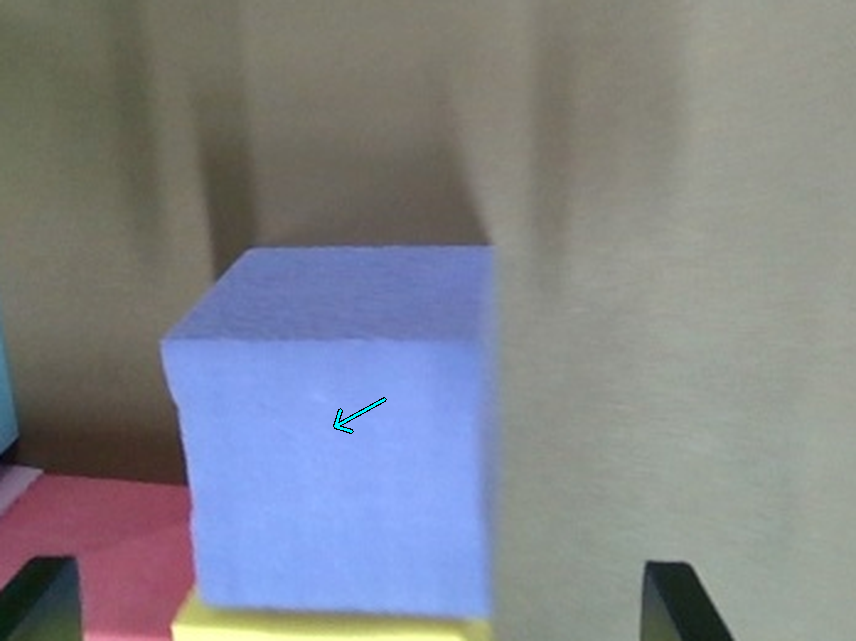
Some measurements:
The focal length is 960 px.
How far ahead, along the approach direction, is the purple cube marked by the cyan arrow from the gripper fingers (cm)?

1.6

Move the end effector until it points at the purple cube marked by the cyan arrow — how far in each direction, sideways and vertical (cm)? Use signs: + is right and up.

(-0.6, +2.9)

